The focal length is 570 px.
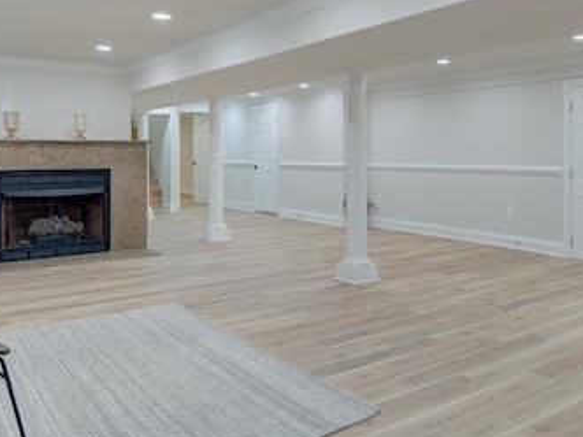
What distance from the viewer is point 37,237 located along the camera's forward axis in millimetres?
7628

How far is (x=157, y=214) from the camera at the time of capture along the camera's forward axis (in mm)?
11882

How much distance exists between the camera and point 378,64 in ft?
17.1

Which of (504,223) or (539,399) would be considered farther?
(504,223)

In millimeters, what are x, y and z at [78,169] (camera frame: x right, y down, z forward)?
(-2842, -686, 7633)

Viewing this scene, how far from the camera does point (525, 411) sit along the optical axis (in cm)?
302

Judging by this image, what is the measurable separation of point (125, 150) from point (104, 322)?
3.80 m

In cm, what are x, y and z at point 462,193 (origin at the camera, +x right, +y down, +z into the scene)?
(257, -39, 839)

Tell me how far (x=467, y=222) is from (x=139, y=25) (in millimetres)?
5424

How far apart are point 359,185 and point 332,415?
9.96 feet

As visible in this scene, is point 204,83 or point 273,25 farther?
point 204,83

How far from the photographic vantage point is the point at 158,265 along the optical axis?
6911mm

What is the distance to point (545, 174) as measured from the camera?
23.7 feet

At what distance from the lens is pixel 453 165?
332 inches

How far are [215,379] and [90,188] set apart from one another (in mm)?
5019

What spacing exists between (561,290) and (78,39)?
562 cm

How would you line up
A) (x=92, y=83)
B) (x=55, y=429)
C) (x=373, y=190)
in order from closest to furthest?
(x=55, y=429) < (x=92, y=83) < (x=373, y=190)

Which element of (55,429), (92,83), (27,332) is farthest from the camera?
(92,83)

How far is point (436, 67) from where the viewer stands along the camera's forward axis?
7694 millimetres

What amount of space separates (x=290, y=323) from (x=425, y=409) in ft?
5.44

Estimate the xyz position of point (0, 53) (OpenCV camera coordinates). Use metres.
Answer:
(-3.69, -2.12, 7.11)

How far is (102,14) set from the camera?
495 cm

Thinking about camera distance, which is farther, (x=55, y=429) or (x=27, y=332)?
(x=27, y=332)
